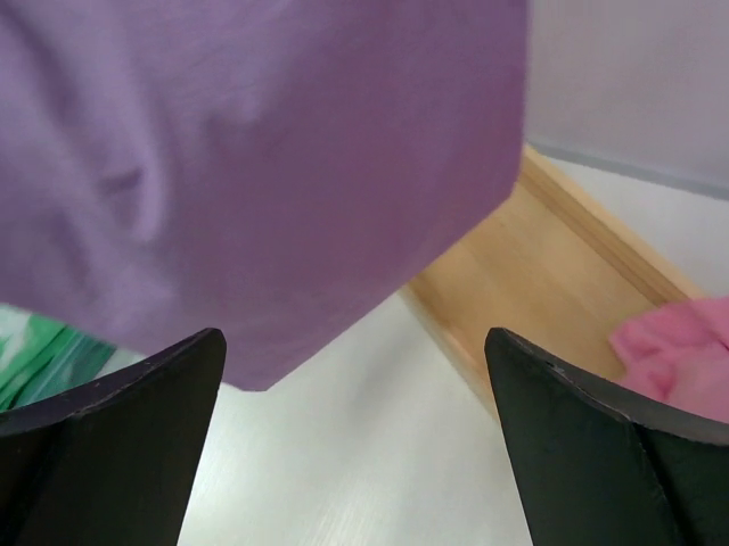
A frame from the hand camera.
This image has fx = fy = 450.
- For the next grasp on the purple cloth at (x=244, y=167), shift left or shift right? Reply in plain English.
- The purple cloth at (x=244, y=167) lies to the gripper's left.
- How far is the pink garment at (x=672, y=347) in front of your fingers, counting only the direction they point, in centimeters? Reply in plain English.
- Looking down the gripper's axis, the fingertips are behind the pink garment at (x=672, y=347) by 14.8 cm.
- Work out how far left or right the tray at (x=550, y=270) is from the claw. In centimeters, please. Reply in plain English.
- The arm's lateral step to align the jaws with the tray at (x=550, y=270) is 22.2 cm right.
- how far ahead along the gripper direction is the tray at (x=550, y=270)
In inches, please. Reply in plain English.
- Along the gripper's pointing direction, the tray at (x=550, y=270) lies ahead of the fingertips by 10.2 in.
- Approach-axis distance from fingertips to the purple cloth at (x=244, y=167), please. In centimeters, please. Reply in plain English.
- Along the gripper's pointing direction, the purple cloth at (x=244, y=167) lies ahead of the fingertips by 6.0 cm.
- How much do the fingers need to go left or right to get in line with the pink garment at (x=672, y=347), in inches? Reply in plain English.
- Lining my fingers up with the pink garment at (x=672, y=347) takes a sideways move of 12.3 in right.
